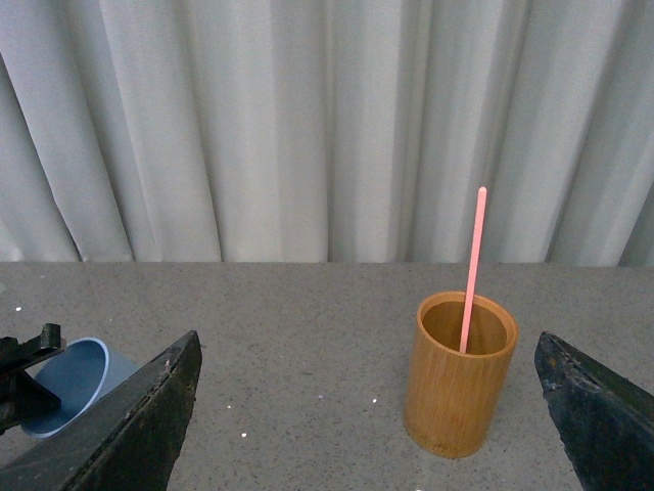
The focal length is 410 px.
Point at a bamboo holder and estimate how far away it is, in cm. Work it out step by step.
Location: (455, 388)
Opposite edges: (411, 360), (501, 389)
Apparent size = √((501 − 411)² + (389 − 360)²) = 95 px
Physical size ≈ 7.4 cm
Depth = focal length × physical size ÷ apparent size = 410 × 7.4 ÷ 95 = 31.9 cm
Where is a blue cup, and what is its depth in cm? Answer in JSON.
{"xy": [74, 368], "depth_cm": 34.2}
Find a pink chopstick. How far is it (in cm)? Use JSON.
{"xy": [477, 232], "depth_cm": 35.6}
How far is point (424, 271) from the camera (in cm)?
63.0
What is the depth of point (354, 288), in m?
0.592
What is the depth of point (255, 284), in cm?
59.9
